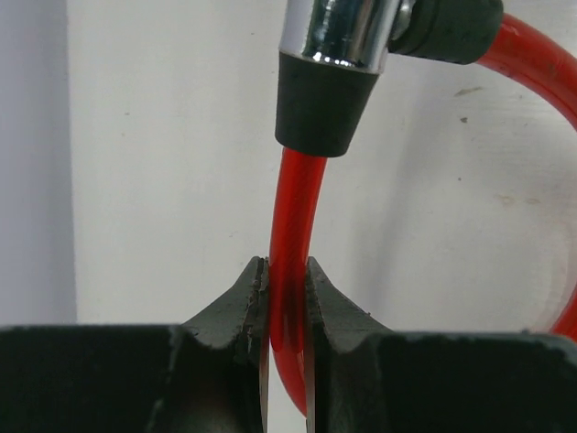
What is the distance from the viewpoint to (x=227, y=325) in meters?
0.078

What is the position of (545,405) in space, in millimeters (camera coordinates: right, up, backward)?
(22, -16, -30)

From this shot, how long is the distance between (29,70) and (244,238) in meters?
0.373

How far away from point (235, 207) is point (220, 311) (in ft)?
0.786

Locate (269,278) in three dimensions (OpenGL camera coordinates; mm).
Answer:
(-6, -20, -116)

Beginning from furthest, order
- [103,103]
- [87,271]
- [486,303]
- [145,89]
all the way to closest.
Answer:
[87,271] → [103,103] → [145,89] → [486,303]

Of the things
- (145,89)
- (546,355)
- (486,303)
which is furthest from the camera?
(145,89)

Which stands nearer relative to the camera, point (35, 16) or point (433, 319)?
point (433, 319)

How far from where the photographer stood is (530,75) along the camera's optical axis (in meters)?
0.102

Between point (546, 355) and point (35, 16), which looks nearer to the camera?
point (546, 355)

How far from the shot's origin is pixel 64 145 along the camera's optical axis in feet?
1.568

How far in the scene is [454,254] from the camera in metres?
0.226

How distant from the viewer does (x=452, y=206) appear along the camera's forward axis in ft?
0.734

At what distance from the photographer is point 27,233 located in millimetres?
479

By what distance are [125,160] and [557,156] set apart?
0.394 meters

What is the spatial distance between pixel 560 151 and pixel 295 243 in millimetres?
173

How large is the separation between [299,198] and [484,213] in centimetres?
16.2

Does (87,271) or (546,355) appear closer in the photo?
(546,355)

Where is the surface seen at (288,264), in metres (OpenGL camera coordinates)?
(0.000, -0.015, -0.109)

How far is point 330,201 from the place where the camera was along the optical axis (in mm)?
271

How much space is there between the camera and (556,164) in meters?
0.193

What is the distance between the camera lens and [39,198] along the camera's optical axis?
1.581 ft

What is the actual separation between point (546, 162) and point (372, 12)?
0.172 metres
